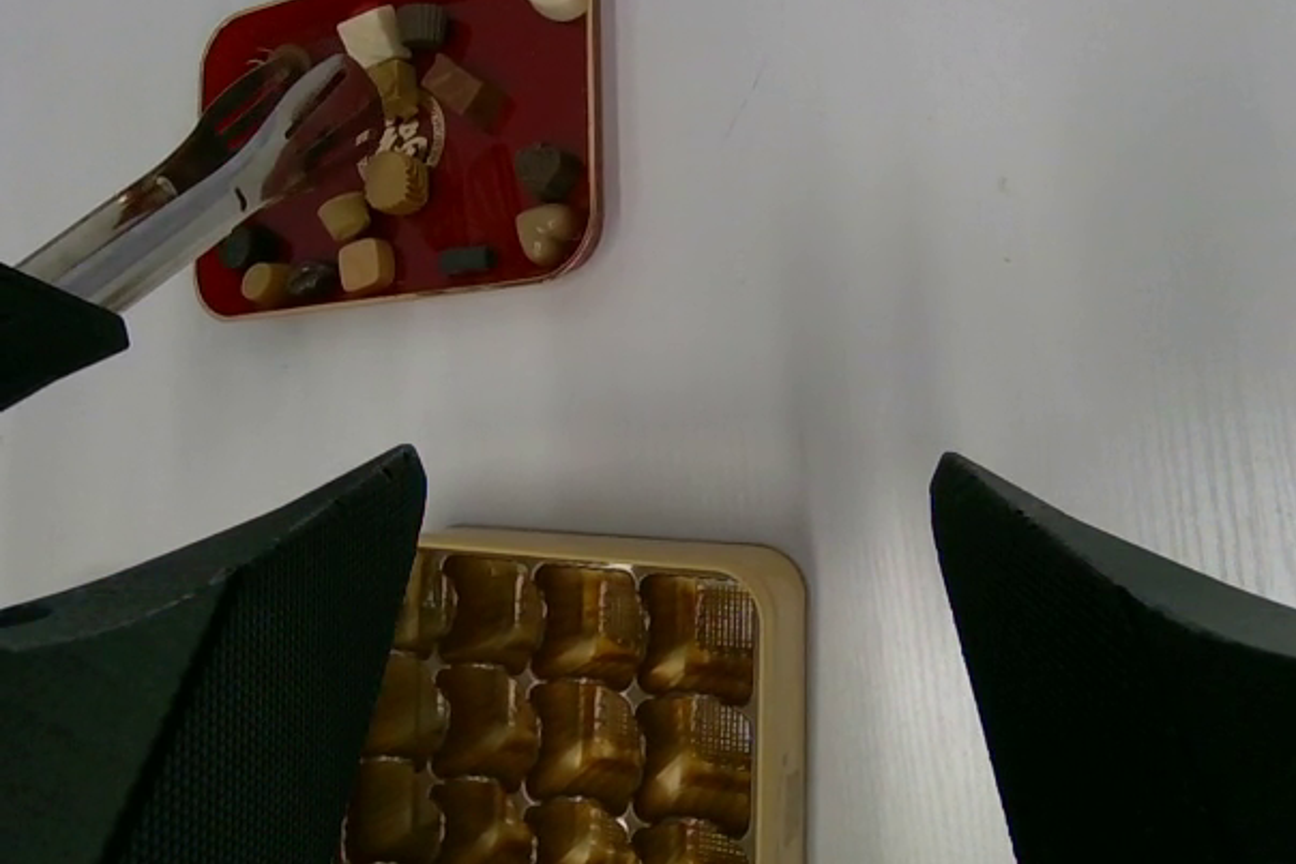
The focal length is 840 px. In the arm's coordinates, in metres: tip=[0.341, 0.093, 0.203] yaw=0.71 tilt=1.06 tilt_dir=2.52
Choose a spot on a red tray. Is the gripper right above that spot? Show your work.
Red tray: pixel (537, 58)
Going straight down, the gripper lands at: (871, 479)
Error right in the picture ~ -0.148 m
Error up in the picture ~ 0.194 m
Picture right, in the arm's axes = (cos(yaw), sin(yaw)) = (cos(0.71), sin(0.71)) = (0.758, 0.652)
Picture up, in the arm's axes = (-sin(yaw), cos(yaw)) = (-0.652, 0.758)
Move = error right * picture right + error up * picture up = -0.148 * (0.758, 0.652) + 0.194 * (-0.652, 0.758) = (-0.239, 0.051) m
Target = tip + move = (0.341, 0.093) + (-0.239, 0.051) = (0.102, 0.144) m
Distance to move = sqrt((-0.239)**2 + 0.051**2) = 0.244 m
Lined up (within 0.02 m)? 0.244 >= 0.02, so no
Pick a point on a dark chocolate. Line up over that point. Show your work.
Dark chocolate: pixel (550, 172)
Going straight down, the gripper lands at: (871, 479)
Error right in the picture ~ -0.131 m
Error up in the picture ~ 0.131 m
Picture right, in the arm's axes = (cos(yaw), sin(yaw)) = (cos(0.71), sin(0.71)) = (0.758, 0.652)
Picture up, in the arm's axes = (-sin(yaw), cos(yaw)) = (-0.652, 0.758)
Move = error right * picture right + error up * picture up = -0.131 * (0.758, 0.652) + 0.131 * (-0.652, 0.758) = (-0.185, 0.014) m
Target = tip + move = (0.341, 0.093) + (-0.185, 0.014) = (0.156, 0.107) m
Distance to move = sqrt((-0.185)**2 + 0.014**2) = 0.186 m
Lined up before the move (within 0.02 m)? 0.186 >= 0.02, so no
